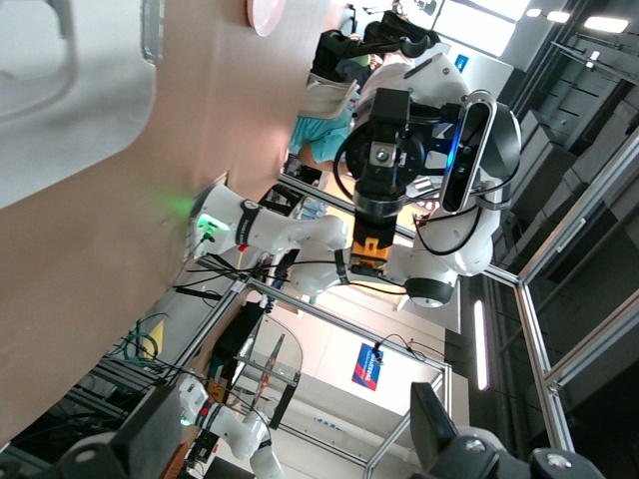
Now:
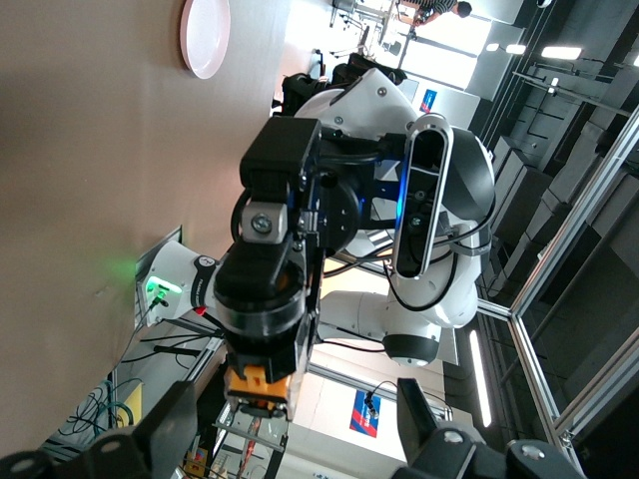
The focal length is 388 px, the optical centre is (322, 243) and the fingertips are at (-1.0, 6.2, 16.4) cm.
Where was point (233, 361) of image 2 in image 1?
[358, 233]
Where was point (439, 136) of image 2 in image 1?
[486, 108]
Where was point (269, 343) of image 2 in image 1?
[383, 223]
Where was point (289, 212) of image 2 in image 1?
[396, 149]
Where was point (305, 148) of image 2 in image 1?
[406, 111]
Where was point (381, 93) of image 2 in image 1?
[445, 72]
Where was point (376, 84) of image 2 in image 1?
[442, 65]
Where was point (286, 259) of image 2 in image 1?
[394, 177]
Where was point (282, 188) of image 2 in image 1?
[393, 134]
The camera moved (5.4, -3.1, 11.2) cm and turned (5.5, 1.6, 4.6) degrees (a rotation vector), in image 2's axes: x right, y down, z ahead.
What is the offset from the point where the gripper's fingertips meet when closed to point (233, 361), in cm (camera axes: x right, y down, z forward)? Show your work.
Same point in image 1: (358, 233)
Lens distortion: small
Without the rotation = (358, 233) rotated by (-5.5, -1.6, -4.6) degrees = (348, 268)
Shift in x = 348 - 233 = 115 px
Pixels from centre = 348 - 322 = 26 px
Depth = (focal length * move right - pixels from centre * move ahead) / shift = (388 * 5.4 - 26 * 11.2) / 115 = (2095.2 - 291.2) / 115 = 1804 / 115 = 15.7 cm
Right of the camera = (x - centre x) * depth / focal length = (233 - 322) * 15.7 / 388 = -3.6 cm
Down from the camera = (y - centre y) * depth / focal length = (361 - 243) * 15.7 / 388 = 4.8 cm
Offset = (right, down, depth) - fingertips = (-3.6, 4.8, 15.7) - (-1.0, 6.2, 16.4) = (-2.6, -1.4, -0.7) cm
If I closed now, would that point be between the fingertips? maybe
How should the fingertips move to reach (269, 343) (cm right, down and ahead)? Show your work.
Same point in image 1: (383, 223)
Lens distortion: small
Without the rotation = (383, 223) rotated by (-5.5, -1.6, -4.6) degrees = (372, 256)
Shift in x = 372 - 269 = 103 px
Pixels from centre = 372 - 322 = 50 px
Depth = (focal length * move right - pixels from centre * move ahead) / shift = (388 * 5.4 - 50 * 11.2) / 103 = (2095.2 - 560) / 103 = 1535.2 / 103 = 14.9 cm
Right of the camera = (x - centre x) * depth / focal length = (269 - 322) * 14.9 / 388 = -2.0 cm
Down from the camera = (y - centre y) * depth / focal length = (343 - 243) * 14.9 / 388 = 3.8 cm
Offset = (right, down, depth) - fingertips = (-2.0, 3.8, 14.9) - (-1.0, 6.2, 16.4) = (-1.0, -2.4, -1.5) cm
If I closed now, would that point be between the fingertips? no
